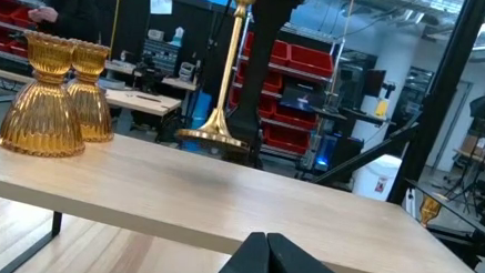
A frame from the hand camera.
Within the frame, could more equal-width items be lined up side by side to the right of the gold holder located at [84, 91] than to its left? Format: JSON
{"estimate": "yes"}
After a vertical flip (top swapped with bottom), which half of the image would the part of the gold holder located at [84, 91] be in, right or left? Format: JSON
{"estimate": "left"}
With the camera turning rightward, would whatever is at the centre of the current view leave the shot later or earlier than the amber-orange bell-shaped holder located at [40, 130]? Format: JSON
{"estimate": "later"}
